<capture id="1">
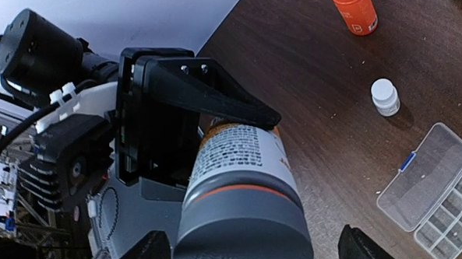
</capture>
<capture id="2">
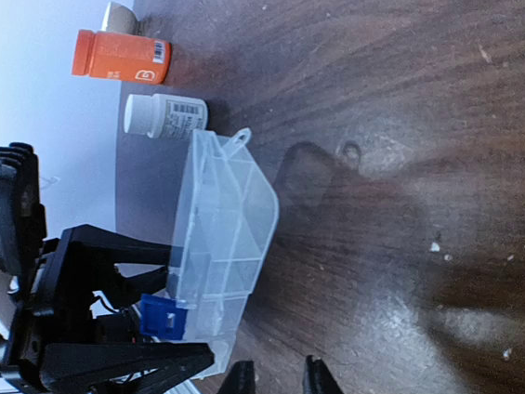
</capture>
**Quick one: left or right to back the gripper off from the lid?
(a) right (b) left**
a

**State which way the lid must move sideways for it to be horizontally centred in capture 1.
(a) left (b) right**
a

